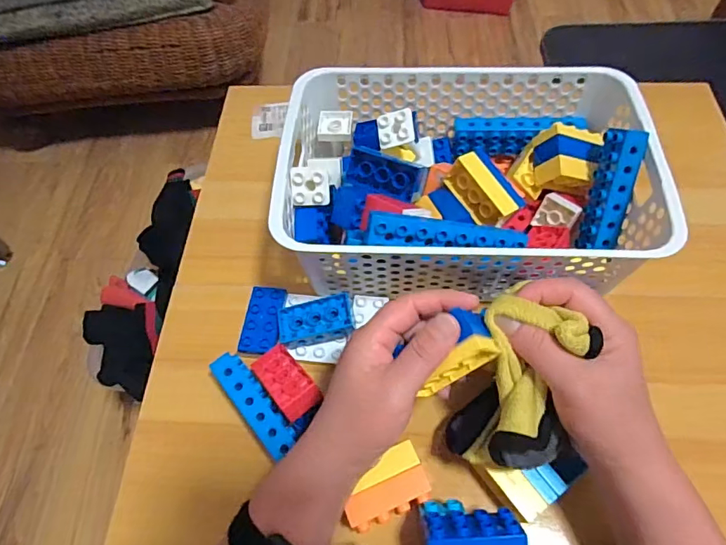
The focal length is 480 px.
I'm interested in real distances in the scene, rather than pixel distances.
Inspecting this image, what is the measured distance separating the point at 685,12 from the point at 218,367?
196.3cm

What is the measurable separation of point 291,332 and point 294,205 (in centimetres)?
10.9

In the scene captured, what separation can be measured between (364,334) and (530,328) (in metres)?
0.105

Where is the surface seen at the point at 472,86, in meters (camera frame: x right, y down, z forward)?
(0.105, -0.179, 0.460)

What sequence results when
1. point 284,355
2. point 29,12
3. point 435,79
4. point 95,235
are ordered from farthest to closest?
point 95,235, point 29,12, point 435,79, point 284,355

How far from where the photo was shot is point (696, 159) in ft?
1.721

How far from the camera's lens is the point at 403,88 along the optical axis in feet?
1.529

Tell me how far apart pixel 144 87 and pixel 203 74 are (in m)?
0.143

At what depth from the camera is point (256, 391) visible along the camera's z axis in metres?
0.390

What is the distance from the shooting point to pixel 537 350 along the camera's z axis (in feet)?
0.978

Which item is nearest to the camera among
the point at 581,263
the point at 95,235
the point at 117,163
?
the point at 581,263

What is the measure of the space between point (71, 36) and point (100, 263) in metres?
0.483

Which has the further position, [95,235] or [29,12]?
[95,235]

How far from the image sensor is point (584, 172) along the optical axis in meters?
0.433

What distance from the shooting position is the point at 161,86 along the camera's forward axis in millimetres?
1076

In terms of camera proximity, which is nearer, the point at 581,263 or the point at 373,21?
the point at 581,263

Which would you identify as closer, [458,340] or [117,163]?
[458,340]

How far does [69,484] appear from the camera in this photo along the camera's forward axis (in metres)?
0.847

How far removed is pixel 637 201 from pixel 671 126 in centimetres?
21.0

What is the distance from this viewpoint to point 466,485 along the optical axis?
0.377m

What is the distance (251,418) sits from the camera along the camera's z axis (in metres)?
0.379

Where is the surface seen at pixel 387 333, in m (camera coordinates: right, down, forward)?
(0.016, 0.040, 0.312)

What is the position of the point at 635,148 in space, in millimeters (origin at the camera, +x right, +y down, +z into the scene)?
(227, -103, 400)
